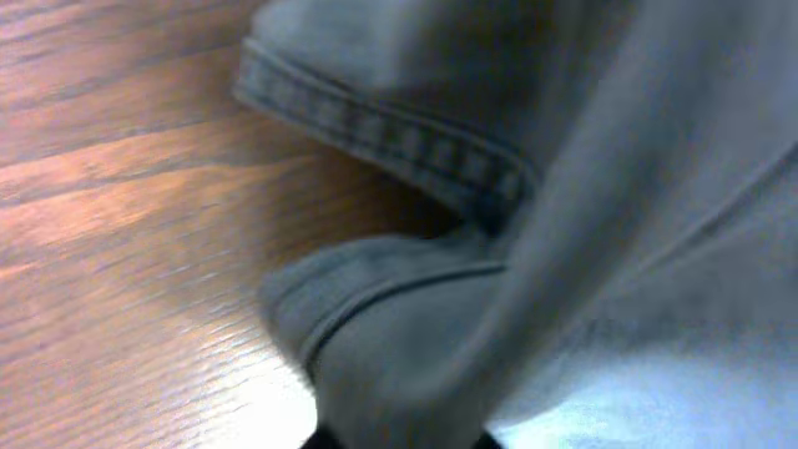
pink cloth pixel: pink cloth not visible
